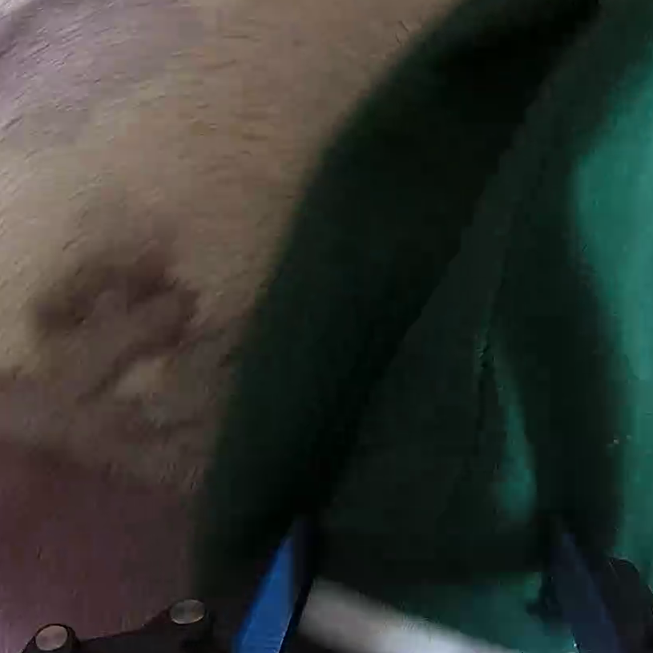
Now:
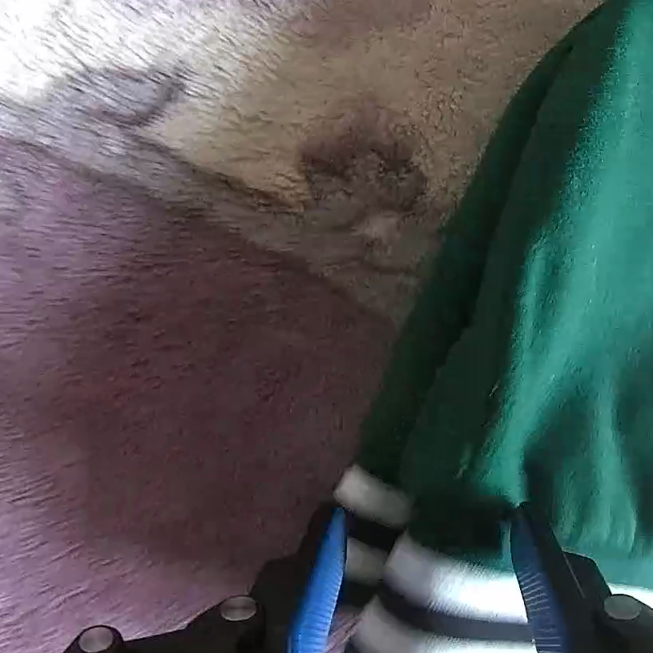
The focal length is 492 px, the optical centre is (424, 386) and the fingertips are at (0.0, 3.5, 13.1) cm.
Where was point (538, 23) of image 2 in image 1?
[367, 10]
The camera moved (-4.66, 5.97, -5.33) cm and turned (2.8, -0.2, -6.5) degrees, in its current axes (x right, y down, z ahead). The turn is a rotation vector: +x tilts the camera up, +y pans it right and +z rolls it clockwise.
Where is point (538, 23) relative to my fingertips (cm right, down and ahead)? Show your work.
Match in image 1: (367, 10)
Lens distortion: too large to triangulate
Depth ≈ 16.1 cm
Right of the camera ≈ 4.8 cm
Down from the camera ≈ -15.2 cm
From the fingertips = (right, down, depth) - fingertips = (4.8, -15.2, 16.1) - (0.0, 3.5, 13.1) = (4.8, -18.7, 3.0) cm
Between the fingers? no
